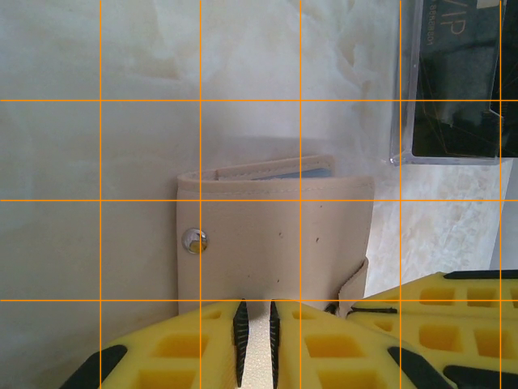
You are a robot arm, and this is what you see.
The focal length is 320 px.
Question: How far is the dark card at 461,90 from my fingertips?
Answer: 15.1 centimeters

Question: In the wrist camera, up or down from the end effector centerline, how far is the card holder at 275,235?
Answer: up 2.2 centimeters

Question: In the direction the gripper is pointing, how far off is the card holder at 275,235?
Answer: 0.8 centimeters

